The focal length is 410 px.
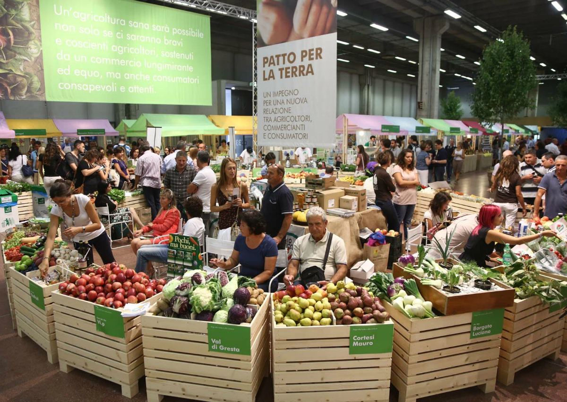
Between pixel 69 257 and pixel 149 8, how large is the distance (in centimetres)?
649

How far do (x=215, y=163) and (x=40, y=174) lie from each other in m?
4.44

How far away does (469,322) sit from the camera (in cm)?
285

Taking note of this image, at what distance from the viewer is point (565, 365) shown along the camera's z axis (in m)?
3.43

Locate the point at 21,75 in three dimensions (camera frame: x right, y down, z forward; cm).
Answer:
(-460, -219, 714)

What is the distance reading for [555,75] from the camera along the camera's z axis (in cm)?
3178

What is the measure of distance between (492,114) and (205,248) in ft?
42.5

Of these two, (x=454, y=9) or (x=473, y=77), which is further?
(x=473, y=77)

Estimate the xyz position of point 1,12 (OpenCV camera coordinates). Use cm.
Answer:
(-472, -316, 683)

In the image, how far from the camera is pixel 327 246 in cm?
372

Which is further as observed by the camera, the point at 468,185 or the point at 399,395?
the point at 468,185

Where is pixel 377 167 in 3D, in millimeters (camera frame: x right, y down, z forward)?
(1385, -499, 6016)

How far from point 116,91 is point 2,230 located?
3338 millimetres

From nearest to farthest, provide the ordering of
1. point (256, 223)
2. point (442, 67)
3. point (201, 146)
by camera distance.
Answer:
point (256, 223), point (201, 146), point (442, 67)

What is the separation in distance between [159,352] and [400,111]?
132 feet

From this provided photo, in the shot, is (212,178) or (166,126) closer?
(212,178)

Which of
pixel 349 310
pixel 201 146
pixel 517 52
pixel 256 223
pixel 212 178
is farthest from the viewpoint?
pixel 517 52

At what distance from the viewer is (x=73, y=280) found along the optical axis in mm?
3316

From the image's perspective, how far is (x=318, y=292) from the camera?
2941 millimetres

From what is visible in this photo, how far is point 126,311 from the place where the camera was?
113 inches

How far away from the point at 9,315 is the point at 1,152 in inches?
278

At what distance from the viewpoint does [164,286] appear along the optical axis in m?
3.09

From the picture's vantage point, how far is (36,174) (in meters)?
10.3
